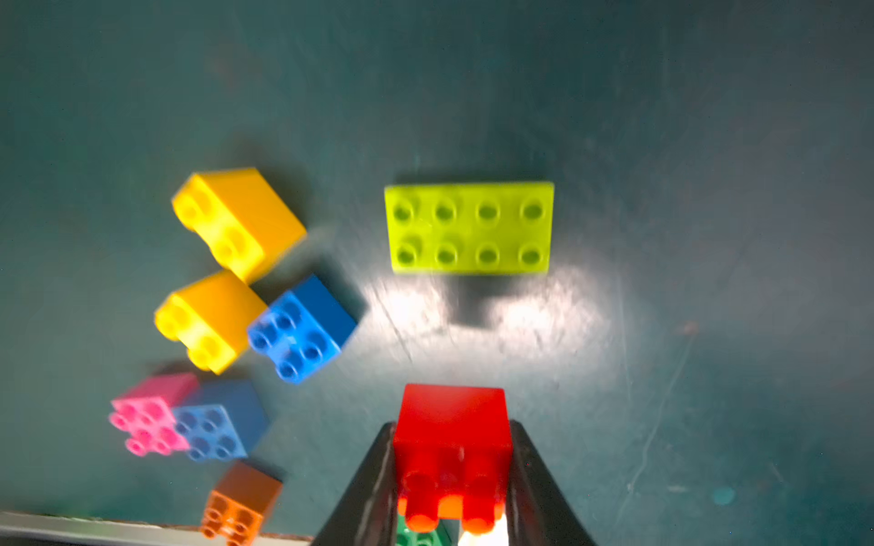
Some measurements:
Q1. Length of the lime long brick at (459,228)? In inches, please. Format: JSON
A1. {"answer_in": 2.4}

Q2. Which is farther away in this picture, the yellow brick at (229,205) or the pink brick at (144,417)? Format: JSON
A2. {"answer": "pink brick"}

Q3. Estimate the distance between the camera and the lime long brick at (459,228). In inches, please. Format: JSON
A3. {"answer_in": 4.6}

